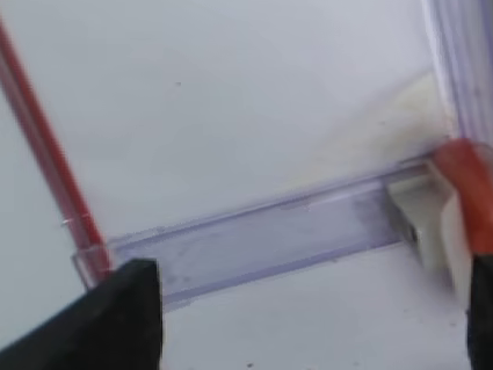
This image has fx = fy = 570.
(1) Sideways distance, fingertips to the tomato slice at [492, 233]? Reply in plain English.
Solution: To be in line with the tomato slice at [492, 233], the fingertips should slide 6.0 centimeters to the right.
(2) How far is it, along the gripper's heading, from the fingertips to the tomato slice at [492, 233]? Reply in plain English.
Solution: In the pointing direction, the distance still to close between the jaws and the tomato slice at [492, 233] is 6.6 centimeters.
